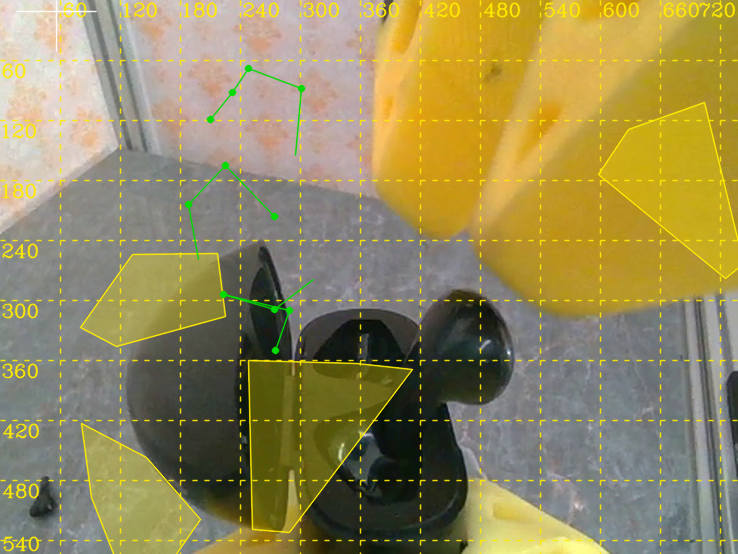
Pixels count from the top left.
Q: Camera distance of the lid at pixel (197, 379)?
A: 67 millimetres, roughly.
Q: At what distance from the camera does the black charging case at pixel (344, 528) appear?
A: Close to 70 millimetres.
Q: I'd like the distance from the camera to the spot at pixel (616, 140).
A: The depth is 49 millimetres.
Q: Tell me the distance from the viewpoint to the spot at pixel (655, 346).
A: 550 millimetres, roughly.
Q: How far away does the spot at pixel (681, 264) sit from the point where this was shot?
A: The spot at pixel (681, 264) sits about 55 millimetres away.
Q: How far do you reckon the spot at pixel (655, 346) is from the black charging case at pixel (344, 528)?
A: About 548 millimetres.
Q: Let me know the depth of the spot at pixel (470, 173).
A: 94 millimetres, roughly.
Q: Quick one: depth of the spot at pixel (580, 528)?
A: It's roughly 411 millimetres from the lens.
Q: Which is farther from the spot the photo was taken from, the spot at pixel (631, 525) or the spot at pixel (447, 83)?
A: The spot at pixel (631, 525) is further away.
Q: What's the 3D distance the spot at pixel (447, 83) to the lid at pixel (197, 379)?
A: Around 54 millimetres.
